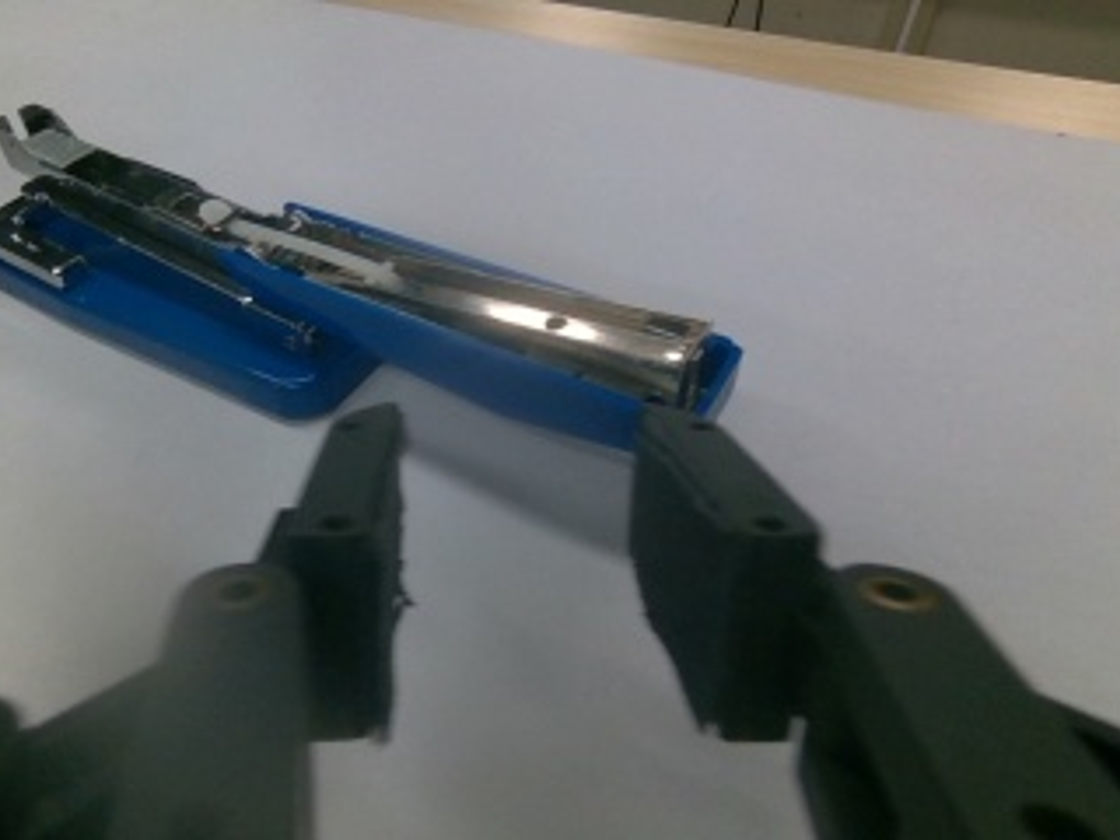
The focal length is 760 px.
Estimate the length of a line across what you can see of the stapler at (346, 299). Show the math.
Physical size ≈ 4.6 cm
Endpoints: (308, 417), (370, 227)
Apparent size = √((370 - 308)² + (417 - 227)²) = 200 px
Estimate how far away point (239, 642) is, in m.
0.065
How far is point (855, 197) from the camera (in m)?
0.225
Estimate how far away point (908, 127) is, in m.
0.250
